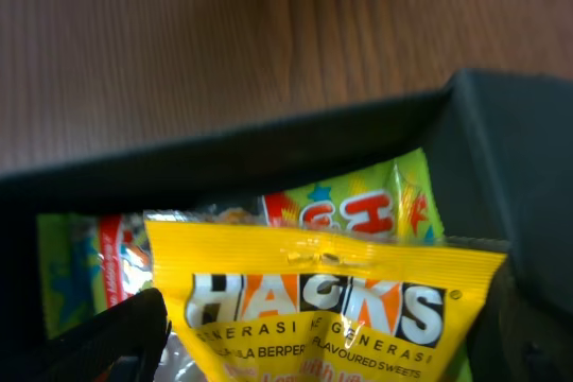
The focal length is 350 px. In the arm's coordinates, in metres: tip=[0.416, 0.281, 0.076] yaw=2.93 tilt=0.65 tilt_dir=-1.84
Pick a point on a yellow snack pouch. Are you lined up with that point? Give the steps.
Yellow snack pouch: at (301, 306)
Spot straight below the gripper: (324, 307)
Gap right in the image ~ -0.007 m
Gap up in the image ~ 0.000 m
Image right, in the arm's axes = (cos(yaw), sin(yaw)) = (cos(2.93), sin(2.93)) = (-0.978, 0.210)
Image up, in the arm's axes = (-sin(yaw), cos(yaw)) = (-0.210, -0.978)
Move = gap right * image right + gap up * image up = -0.007 * (-0.978, 0.210) + 0.000 * (-0.210, -0.978) = (0.007, -0.001) m
Goal = tip + move = (0.416, 0.281) + (0.007, -0.001) = (0.423, 0.280) m
Distance to move = sqrt(0.007**2 + (-0.001)**2) = 0.007 m
Lined up (within 0.02 m)? 0.007 < 0.02, so yes
